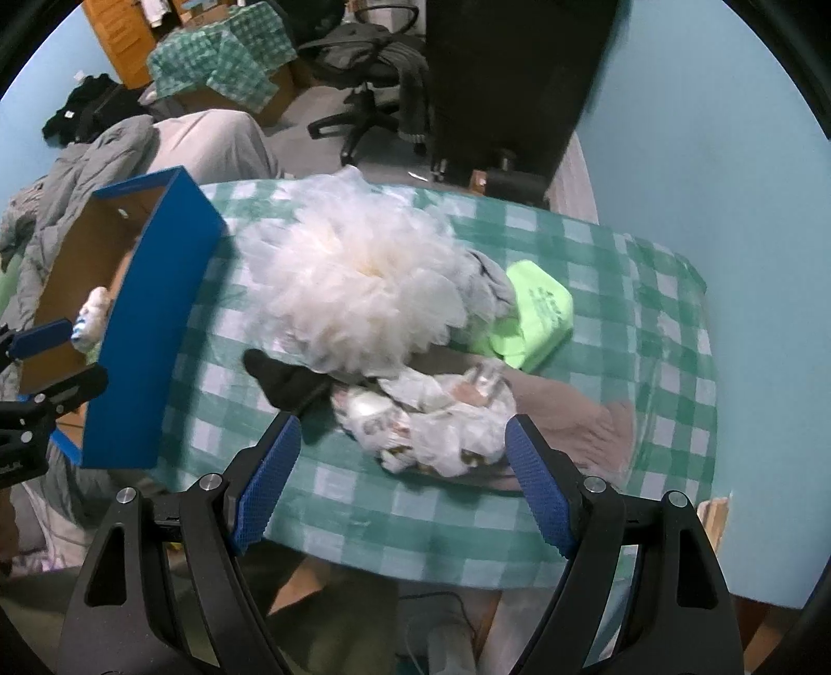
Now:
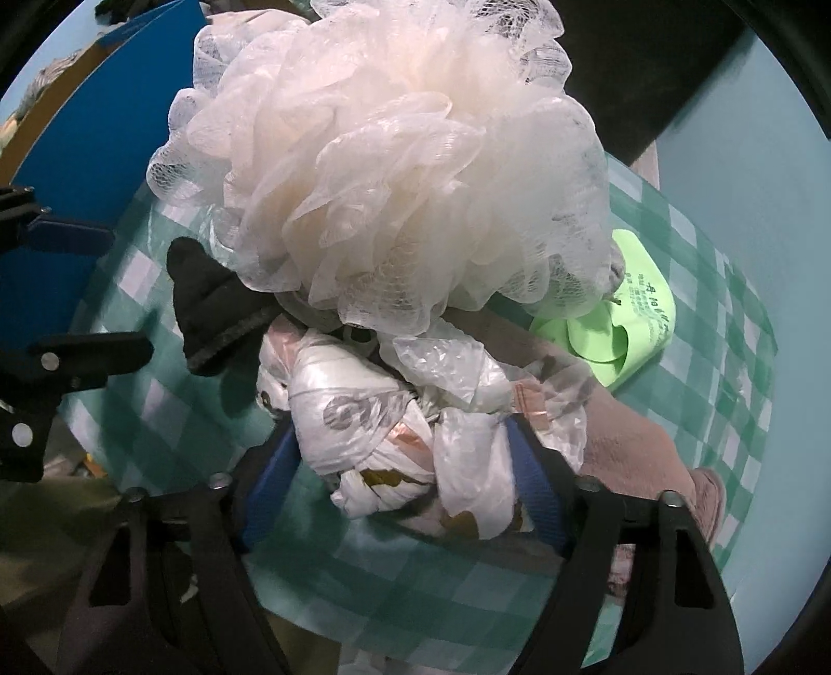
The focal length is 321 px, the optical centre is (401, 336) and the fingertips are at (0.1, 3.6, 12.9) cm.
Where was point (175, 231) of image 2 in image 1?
[236, 345]
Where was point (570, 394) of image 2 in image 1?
[494, 379]
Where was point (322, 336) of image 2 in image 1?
[357, 387]
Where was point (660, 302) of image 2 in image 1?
[557, 301]
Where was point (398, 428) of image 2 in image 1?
[398, 426]
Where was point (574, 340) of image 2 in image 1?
[496, 346]
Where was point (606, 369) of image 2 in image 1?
[519, 358]
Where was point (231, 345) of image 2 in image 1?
[308, 404]
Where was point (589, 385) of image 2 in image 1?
[503, 371]
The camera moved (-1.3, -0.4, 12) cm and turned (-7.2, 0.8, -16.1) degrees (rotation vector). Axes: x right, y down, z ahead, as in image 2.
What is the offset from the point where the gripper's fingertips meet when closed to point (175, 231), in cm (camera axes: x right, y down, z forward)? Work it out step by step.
Same point in image 1: (236, 345)
Lens distortion: too large to triangulate
Depth ≈ 16.4 cm
Right of the camera ≈ -14.9 cm
Down from the camera ≈ -6.9 cm
From the fingertips = (right, down, depth) − fingertips = (-14.9, -6.9, 16.4) − (0.1, 3.6, 12.9) = (-15.0, -10.5, 3.5) cm
Between the fingers? no
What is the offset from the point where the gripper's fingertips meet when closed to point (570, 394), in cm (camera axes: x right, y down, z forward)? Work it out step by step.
Same point in image 1: (494, 379)
Lens distortion: too large to triangulate
Depth ≈ 11.0 cm
Right of the camera ≈ 6.5 cm
Down from the camera ≈ 2.2 cm
From the fingertips = (right, down, depth) − fingertips = (6.5, 2.2, 11.0) − (0.1, 3.6, 12.9) = (6.4, -1.4, -1.9) cm
Between the fingers? no
